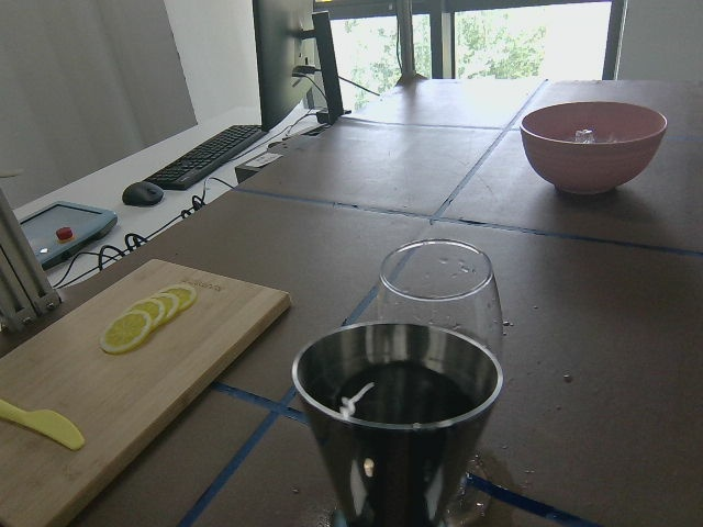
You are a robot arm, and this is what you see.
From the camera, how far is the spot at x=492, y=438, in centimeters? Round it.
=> 42 cm.
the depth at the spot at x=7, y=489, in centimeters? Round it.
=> 41 cm.
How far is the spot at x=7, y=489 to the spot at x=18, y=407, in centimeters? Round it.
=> 10 cm.
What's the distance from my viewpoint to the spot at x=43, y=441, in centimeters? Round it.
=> 45 cm.
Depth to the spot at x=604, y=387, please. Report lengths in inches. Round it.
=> 18 in.
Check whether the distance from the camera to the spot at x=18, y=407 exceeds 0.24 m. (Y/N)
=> Y.
